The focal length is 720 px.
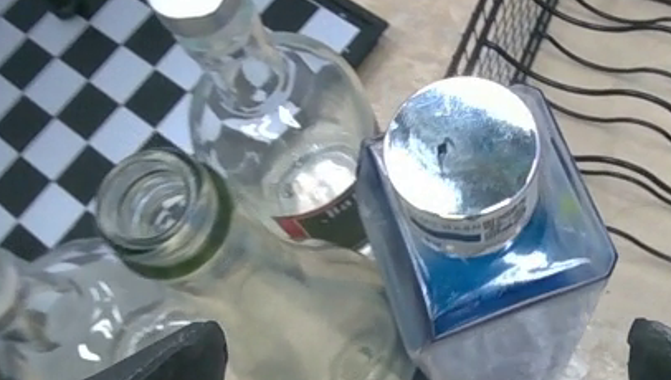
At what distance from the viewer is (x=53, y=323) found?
30.0 cm

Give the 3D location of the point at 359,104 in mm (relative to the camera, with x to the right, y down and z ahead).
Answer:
(13, -42, 363)

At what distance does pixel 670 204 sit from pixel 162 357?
39.9 centimetres

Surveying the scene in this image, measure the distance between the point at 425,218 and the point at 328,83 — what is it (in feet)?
0.668

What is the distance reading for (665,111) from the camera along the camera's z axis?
0.465 m

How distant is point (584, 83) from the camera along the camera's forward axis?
48.6cm

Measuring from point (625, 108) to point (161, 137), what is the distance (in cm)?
32.0

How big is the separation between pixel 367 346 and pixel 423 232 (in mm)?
137

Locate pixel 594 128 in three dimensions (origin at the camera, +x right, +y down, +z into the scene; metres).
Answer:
(0.175, -0.042, 0.473)

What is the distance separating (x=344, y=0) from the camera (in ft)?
1.745

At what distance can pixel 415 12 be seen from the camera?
541 mm

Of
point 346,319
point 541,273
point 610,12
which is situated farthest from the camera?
point 610,12

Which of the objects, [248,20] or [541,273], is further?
[248,20]

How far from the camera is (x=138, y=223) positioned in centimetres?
17.7

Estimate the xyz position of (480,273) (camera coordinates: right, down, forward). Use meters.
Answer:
(0.036, 0.020, 0.173)

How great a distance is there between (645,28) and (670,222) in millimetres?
145

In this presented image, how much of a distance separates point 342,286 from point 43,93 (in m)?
0.376

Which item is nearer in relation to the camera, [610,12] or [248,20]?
[248,20]

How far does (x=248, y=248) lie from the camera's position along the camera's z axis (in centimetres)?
19.6

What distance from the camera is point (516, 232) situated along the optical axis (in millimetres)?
166

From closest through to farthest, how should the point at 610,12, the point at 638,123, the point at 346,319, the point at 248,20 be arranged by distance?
the point at 346,319, the point at 248,20, the point at 638,123, the point at 610,12

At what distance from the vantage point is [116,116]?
1.762ft
